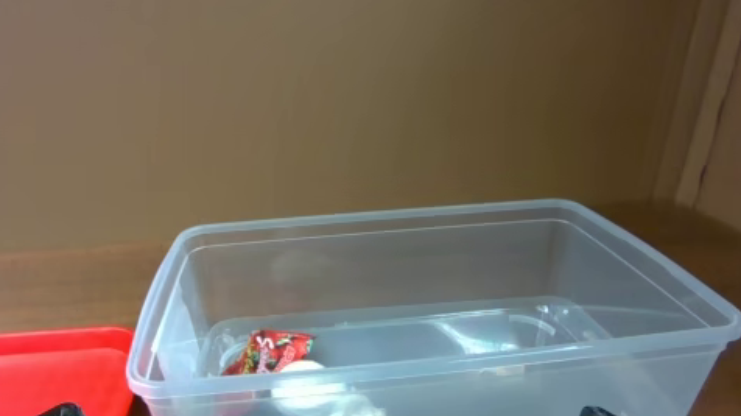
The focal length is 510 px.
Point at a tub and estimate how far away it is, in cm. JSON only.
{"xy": [458, 246], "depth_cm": 40.4}
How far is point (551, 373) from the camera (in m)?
0.245
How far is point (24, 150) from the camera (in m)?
0.549
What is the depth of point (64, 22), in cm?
50.1
